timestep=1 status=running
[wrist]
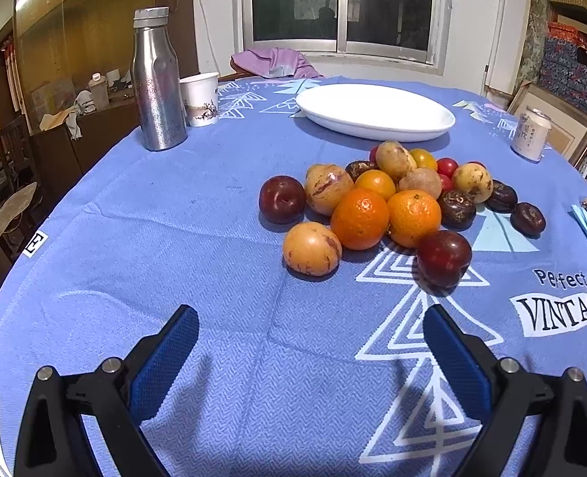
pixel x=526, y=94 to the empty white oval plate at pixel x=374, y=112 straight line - 1430mm
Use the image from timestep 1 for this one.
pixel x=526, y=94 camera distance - 971mm
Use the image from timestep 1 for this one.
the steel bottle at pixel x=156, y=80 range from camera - 294mm
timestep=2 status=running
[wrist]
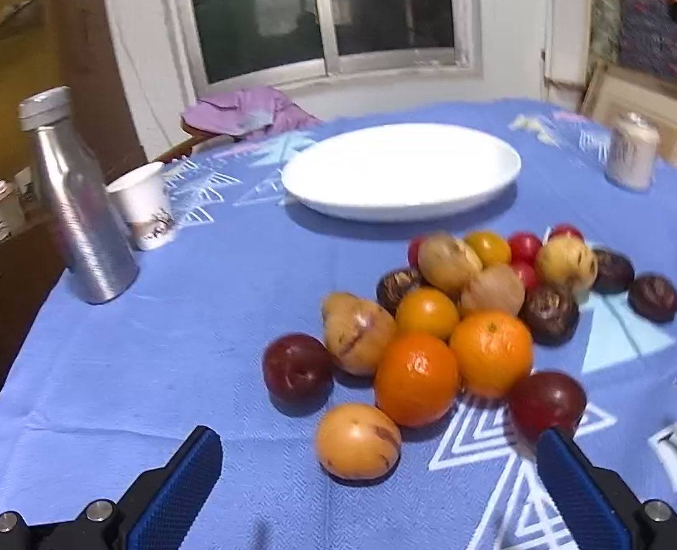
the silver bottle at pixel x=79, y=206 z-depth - 292mm
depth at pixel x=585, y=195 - 366mm
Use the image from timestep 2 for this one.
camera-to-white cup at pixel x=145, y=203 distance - 377mm
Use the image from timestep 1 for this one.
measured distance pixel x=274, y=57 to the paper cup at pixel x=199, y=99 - 883mm
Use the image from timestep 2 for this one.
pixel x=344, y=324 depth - 206mm
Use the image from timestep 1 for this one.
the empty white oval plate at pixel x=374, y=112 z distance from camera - 429mm
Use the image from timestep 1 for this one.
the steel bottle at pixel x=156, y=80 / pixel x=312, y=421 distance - 404mm
